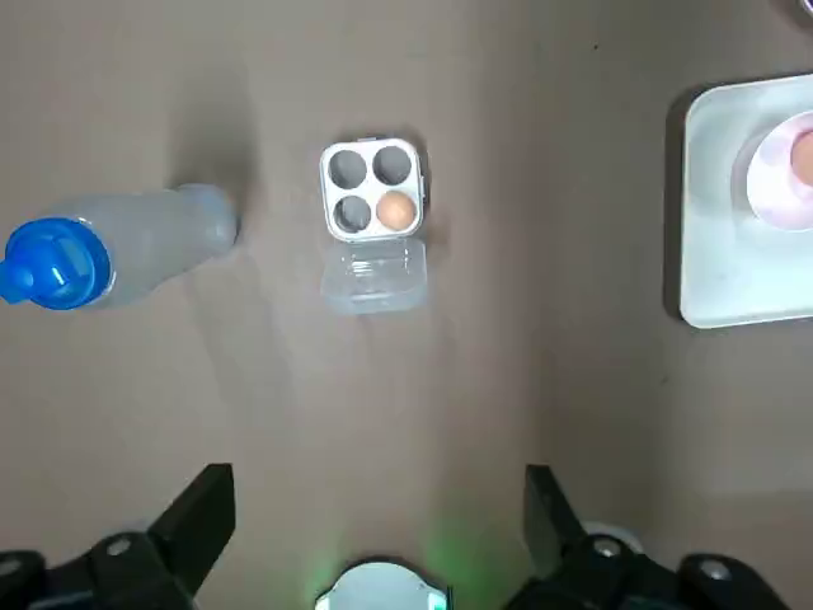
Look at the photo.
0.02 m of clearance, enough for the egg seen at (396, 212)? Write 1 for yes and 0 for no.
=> 0
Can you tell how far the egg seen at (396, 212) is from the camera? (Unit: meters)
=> ~0.512 m
